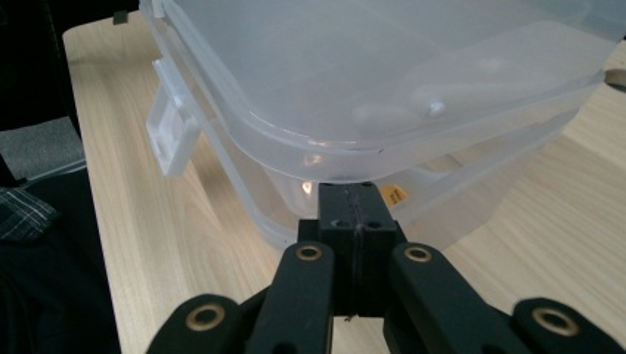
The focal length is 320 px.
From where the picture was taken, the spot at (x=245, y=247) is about 23.8 centimeters away.
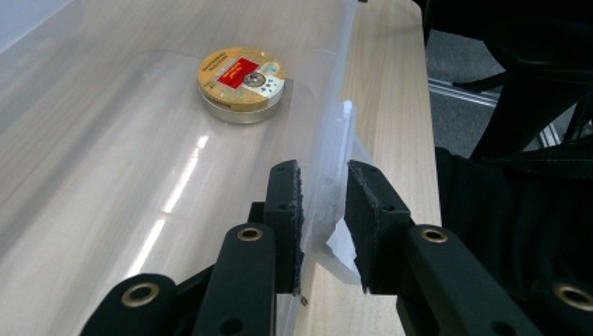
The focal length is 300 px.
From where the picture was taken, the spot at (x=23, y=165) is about 20.6 centimeters away.
